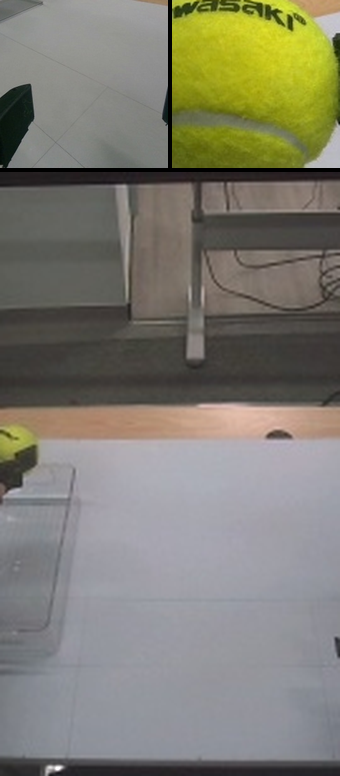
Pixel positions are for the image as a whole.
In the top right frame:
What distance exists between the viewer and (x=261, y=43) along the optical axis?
0.08 meters

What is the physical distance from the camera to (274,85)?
8.2cm

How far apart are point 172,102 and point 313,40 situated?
0.04m

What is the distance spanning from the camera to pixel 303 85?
3.39 inches

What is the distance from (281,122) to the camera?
0.08 metres

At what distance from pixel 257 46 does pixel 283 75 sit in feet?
0.03

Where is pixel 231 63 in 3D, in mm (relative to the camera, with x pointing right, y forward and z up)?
(-6, 80, 5)

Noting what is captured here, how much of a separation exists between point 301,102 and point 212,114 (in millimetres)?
24

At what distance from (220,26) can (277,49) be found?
1.6 cm

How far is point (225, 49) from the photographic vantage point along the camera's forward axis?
0.08 meters

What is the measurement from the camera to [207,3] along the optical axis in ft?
0.29

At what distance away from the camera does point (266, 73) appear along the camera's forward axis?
8.1 centimetres

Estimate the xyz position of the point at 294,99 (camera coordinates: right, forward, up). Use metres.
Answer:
(0.010, 0.084, -0.004)

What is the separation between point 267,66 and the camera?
0.08 metres
